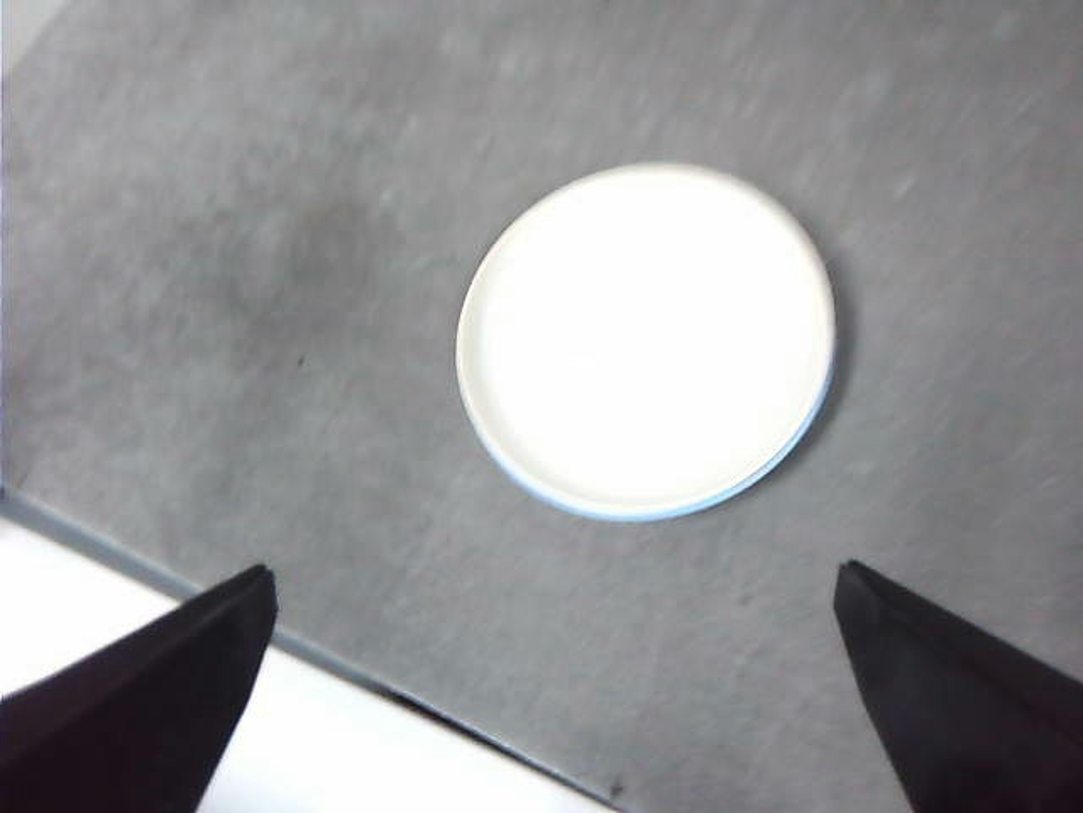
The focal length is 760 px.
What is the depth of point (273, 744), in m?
0.403
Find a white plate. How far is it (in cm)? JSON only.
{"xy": [645, 348], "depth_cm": 44.0}
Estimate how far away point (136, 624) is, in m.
0.452
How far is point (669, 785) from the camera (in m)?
0.350
